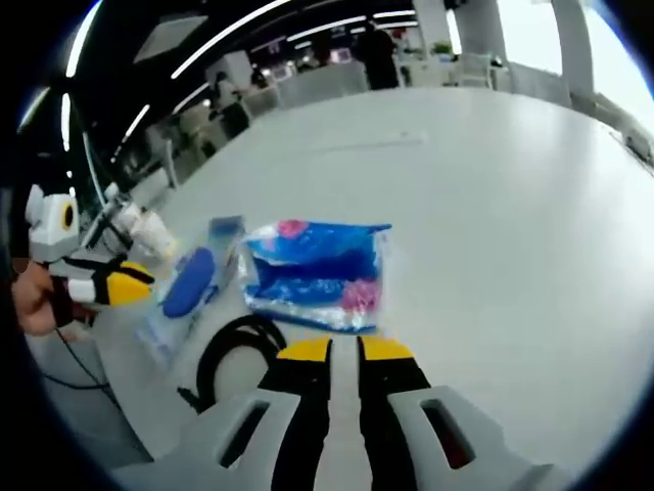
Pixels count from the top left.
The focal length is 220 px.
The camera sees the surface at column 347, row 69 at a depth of 0.776 m.
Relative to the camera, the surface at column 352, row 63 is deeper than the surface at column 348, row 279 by 0.586 m.
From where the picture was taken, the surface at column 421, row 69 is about 2.019 m away.
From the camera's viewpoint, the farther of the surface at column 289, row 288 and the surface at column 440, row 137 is the surface at column 440, row 137.
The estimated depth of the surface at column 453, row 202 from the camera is 0.213 m.
